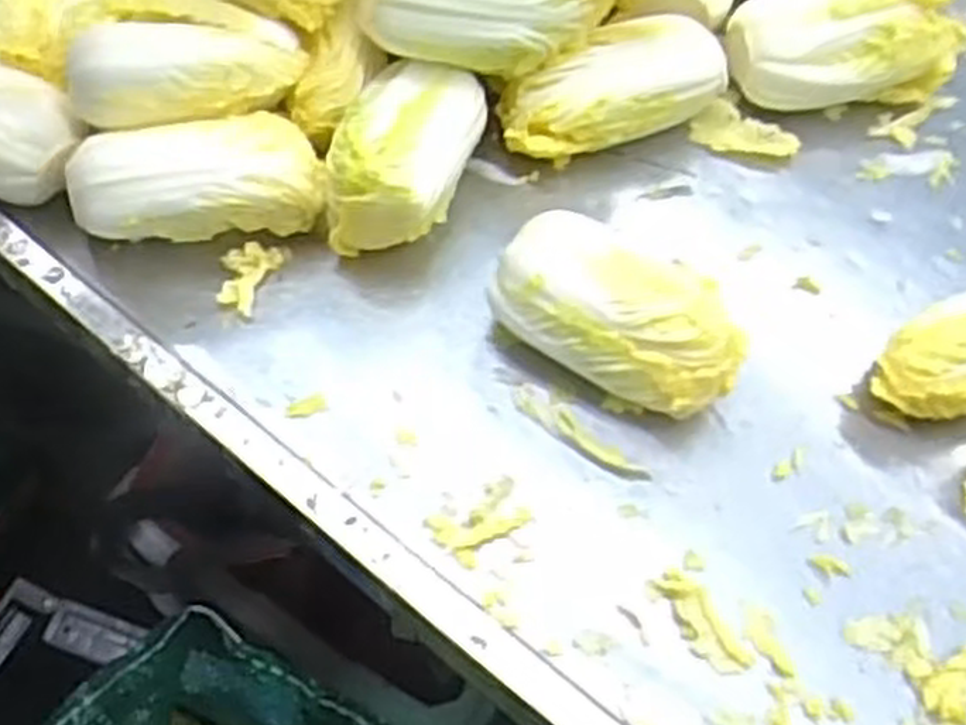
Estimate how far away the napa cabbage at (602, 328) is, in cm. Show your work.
Endpoints: (501, 256), (737, 374)
Actual span ≈ 14.0 cm
Apparent span = √((737 − 501)² + (374 − 256)²) = 264 px
Focal length ≈ 1080 px
Depth = focal length × actual span ÷ apparent span = 1080 × 14.0 ÷ 264 = 57.3 cm
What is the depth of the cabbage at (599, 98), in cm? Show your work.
Endpoints: (499, 123), (723, 49)
Actual span ≈ 14.6 cm
Apparent span = √((723 − 499)² + (123 − 49)²) = 236 px
Depth = focal length × actual span ÷ apparent span = 1080 × 14.6 ÷ 236 = 66.8 cm
